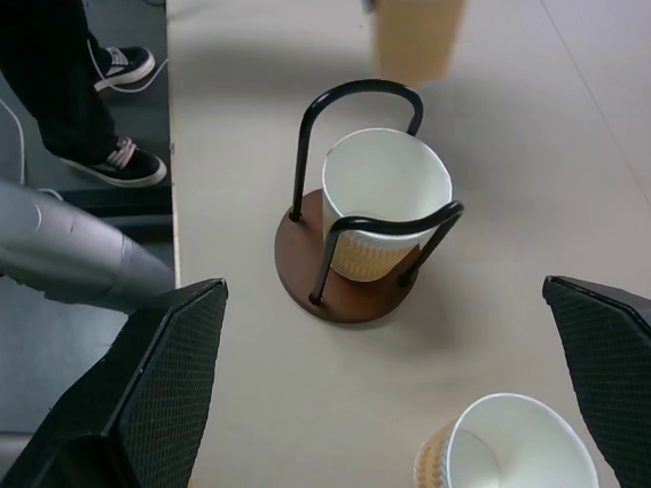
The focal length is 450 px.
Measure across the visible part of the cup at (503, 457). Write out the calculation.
Physical size ≈ 9.0 cm
Opposite edges: (418, 457), (589, 457)
Size in the image = 589 − 418 = 171 px
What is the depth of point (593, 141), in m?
0.419
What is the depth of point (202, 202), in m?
0.337
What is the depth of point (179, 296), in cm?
8.6
